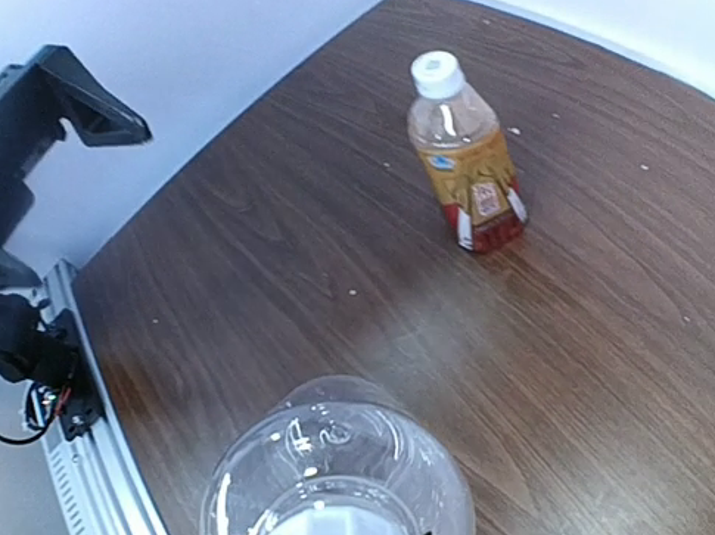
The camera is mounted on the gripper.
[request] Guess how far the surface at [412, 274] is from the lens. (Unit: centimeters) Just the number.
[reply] 45.3
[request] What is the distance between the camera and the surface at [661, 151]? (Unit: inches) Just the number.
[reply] 16.4
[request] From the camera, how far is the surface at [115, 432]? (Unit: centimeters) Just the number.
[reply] 48.6
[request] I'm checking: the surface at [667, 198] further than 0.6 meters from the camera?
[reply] no
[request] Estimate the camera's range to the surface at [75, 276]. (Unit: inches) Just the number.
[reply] 25.9
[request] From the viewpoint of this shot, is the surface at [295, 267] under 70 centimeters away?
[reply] yes
